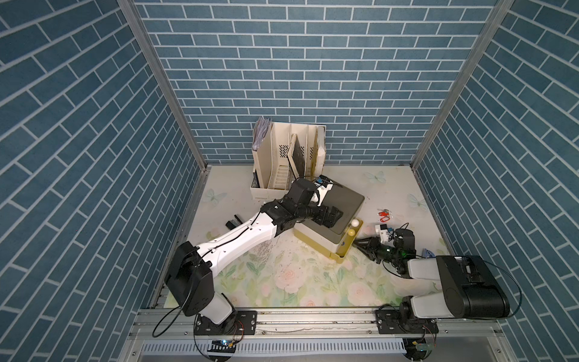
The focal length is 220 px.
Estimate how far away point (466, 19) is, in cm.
75.7
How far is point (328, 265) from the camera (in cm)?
88.5
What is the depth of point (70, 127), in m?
0.537
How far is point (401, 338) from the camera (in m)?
0.732
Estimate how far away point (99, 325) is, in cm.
62.0
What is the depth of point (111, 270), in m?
0.658
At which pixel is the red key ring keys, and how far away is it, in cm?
(385, 213), 104.9 cm
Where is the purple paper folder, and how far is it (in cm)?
(262, 126), 96.5 cm
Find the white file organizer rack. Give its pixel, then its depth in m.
(287, 152), 0.993 m
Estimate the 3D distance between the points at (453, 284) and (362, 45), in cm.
80.1
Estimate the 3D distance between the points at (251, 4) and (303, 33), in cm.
18.9
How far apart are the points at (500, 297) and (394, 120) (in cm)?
81.7
